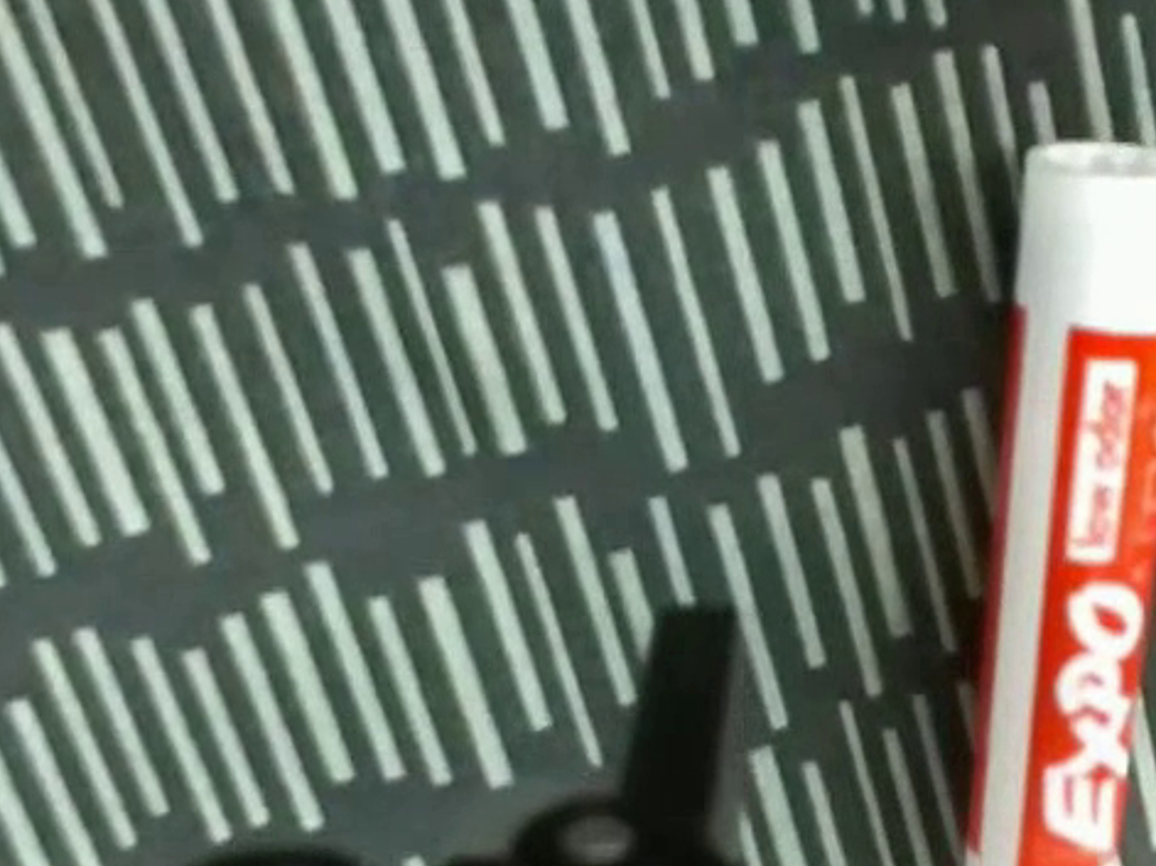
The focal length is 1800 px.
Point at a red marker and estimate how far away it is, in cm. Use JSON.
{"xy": [1122, 199], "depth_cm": 17.2}
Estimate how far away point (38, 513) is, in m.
0.19
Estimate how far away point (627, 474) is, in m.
0.20
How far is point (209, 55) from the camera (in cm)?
17.6
